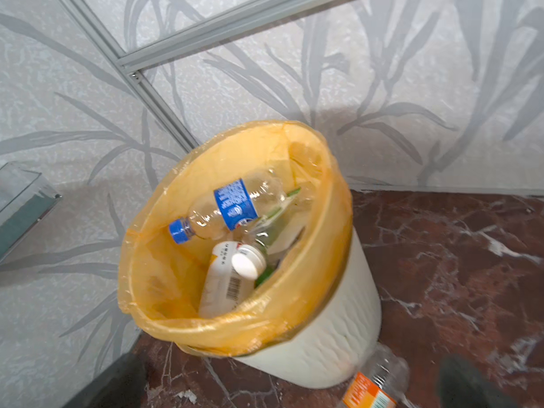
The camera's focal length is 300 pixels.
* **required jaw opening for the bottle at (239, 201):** 6 centimeters
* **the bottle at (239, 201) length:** 18 centimeters
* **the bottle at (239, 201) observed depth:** 42 centimeters
